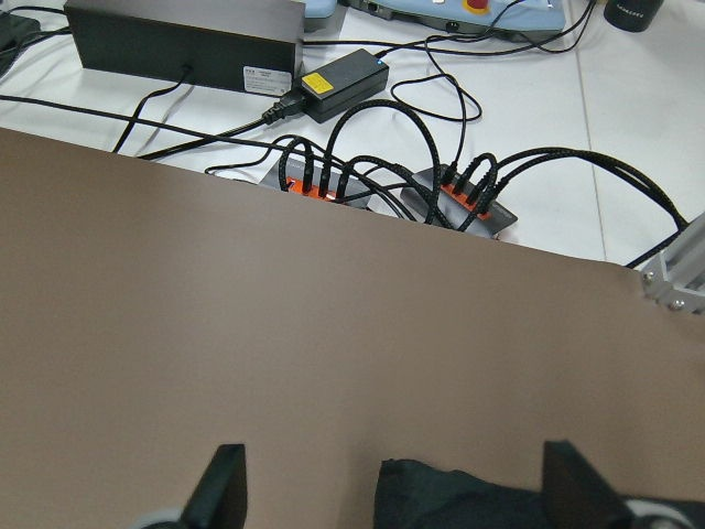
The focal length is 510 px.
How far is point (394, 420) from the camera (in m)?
0.288
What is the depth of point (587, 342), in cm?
34.1
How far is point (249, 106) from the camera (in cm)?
52.9
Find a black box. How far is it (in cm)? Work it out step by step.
Location: (238, 44)
Endpoints: (77, 47), (301, 47)
Size in the image = 301 - 77 = 224 px
Physical size ≈ 22.0 cm
Distance from the camera = focal length · physical size / size in the image = 510 · 22.0 / 224 = 50.1 cm
